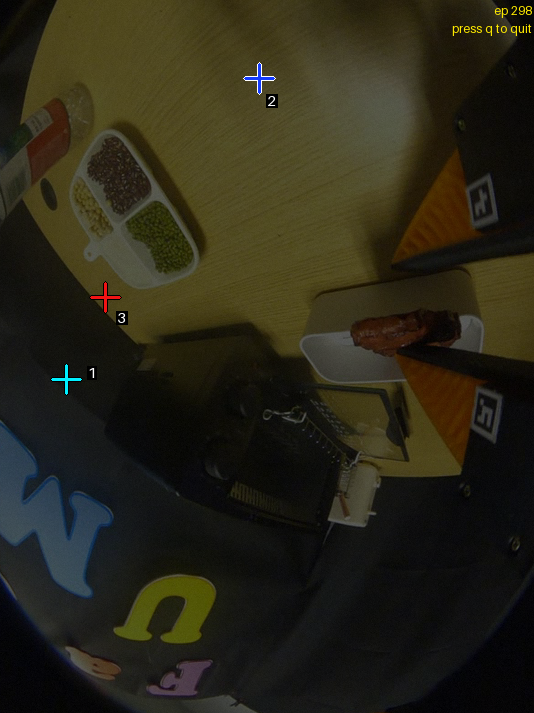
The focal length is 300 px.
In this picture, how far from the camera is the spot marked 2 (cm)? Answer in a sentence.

That's 9.9 cm.

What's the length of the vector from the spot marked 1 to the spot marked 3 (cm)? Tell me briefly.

Roughly 17.1 cm in a straight line.

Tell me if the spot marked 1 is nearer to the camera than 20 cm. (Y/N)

N

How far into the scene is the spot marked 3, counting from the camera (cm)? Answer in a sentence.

Its depth is about 39.5 cm.

